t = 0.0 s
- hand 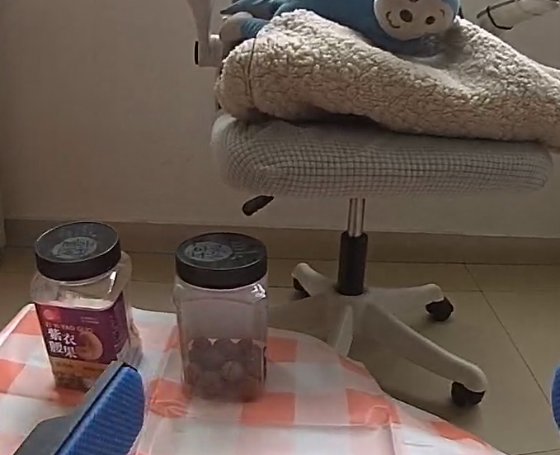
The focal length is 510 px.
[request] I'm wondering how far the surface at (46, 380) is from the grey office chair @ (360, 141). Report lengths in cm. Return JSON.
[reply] {"answer_cm": 46.7}
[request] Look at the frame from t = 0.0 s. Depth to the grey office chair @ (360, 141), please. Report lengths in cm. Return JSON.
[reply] {"answer_cm": 58.9}
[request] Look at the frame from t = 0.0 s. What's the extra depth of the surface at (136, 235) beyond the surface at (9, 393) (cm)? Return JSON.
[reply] {"answer_cm": 94.9}
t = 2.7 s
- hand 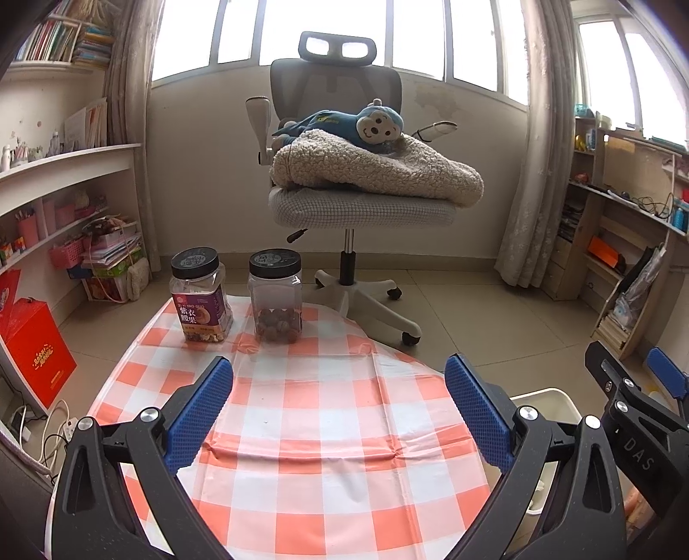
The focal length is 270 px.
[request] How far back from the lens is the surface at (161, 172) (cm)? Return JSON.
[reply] {"answer_cm": 106.6}
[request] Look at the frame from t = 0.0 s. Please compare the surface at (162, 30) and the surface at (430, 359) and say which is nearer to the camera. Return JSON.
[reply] {"answer": "surface at (430, 359)"}
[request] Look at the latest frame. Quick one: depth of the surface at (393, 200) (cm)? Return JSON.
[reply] {"answer_cm": 56.2}
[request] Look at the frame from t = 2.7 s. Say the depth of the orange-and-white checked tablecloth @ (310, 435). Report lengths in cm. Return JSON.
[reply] {"answer_cm": 32.6}
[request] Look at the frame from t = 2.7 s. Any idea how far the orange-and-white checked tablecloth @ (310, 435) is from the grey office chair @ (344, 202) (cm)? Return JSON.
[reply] {"answer_cm": 43.4}
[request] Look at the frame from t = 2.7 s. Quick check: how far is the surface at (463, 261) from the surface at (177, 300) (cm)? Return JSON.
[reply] {"answer_cm": 147.4}
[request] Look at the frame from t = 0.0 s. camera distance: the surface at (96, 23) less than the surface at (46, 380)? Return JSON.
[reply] {"answer": false}
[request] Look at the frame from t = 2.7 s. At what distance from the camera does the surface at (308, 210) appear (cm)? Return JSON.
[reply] {"answer_cm": 51.2}
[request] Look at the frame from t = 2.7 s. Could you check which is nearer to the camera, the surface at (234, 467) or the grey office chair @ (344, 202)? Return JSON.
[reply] {"answer": "surface at (234, 467)"}
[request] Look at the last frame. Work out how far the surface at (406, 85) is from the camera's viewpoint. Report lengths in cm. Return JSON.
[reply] {"answer_cm": 100.9}
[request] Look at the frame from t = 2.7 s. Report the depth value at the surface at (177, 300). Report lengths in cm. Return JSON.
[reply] {"answer_cm": 42.1}
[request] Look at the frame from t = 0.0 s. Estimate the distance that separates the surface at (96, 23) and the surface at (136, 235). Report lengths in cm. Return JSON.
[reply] {"answer_cm": 61.3}
